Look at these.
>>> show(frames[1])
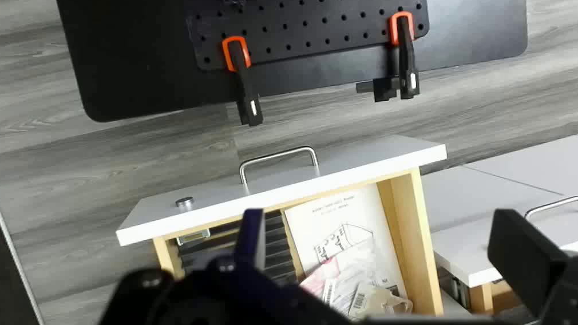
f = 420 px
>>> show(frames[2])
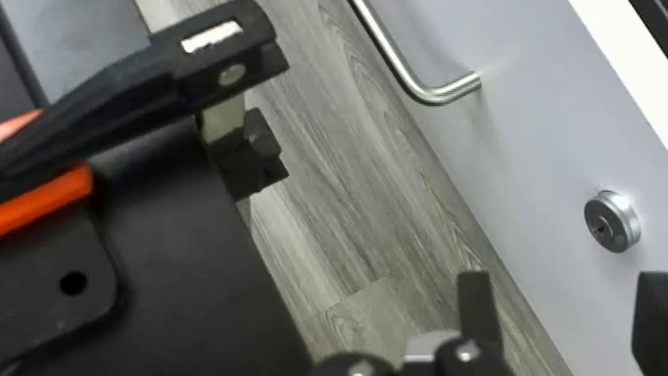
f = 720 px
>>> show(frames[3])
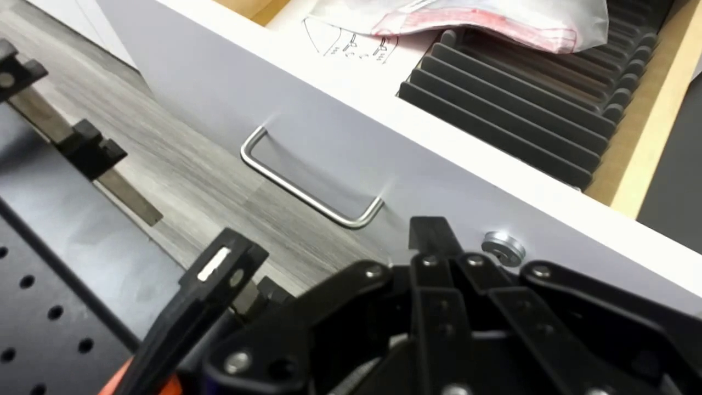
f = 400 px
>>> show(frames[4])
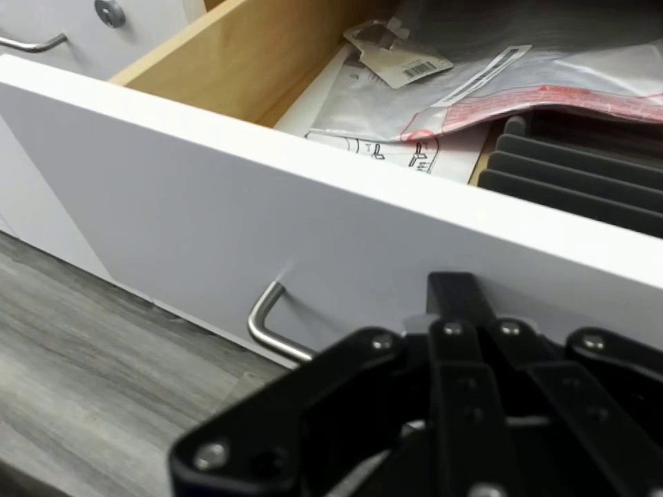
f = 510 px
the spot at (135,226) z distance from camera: 262 mm
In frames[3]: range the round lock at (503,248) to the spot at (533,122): 125 mm
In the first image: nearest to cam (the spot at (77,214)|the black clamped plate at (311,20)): The black clamped plate at (311,20)
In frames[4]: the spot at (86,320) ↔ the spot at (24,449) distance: 308 mm
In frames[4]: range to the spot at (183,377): 1120 mm
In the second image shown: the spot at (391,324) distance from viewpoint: 1065 mm
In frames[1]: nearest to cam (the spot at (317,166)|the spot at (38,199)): The spot at (317,166)
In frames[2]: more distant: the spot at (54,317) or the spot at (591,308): The spot at (591,308)
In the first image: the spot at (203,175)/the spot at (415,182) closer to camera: The spot at (415,182)
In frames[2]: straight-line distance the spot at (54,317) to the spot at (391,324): 862 mm
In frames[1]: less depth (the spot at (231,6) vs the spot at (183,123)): The spot at (231,6)
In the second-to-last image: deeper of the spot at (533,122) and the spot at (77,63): The spot at (77,63)
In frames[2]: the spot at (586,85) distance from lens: 257 mm
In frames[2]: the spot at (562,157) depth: 296 mm
